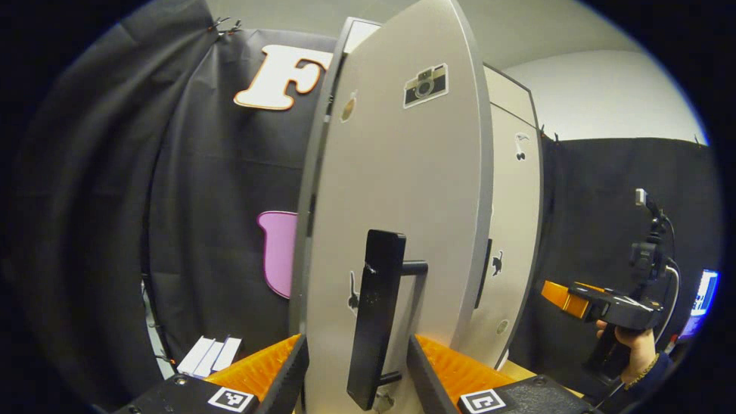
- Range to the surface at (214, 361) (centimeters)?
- Around 32.2 centimeters.
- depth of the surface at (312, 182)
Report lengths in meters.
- Close to 0.320 meters.
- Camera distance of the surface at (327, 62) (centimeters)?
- 64.6 centimeters, roughly.
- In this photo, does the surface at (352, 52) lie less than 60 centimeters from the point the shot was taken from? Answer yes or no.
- Yes
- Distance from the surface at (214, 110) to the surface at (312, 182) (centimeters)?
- approx 55.1 centimeters
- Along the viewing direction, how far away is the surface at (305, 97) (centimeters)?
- 63.8 centimeters or so.
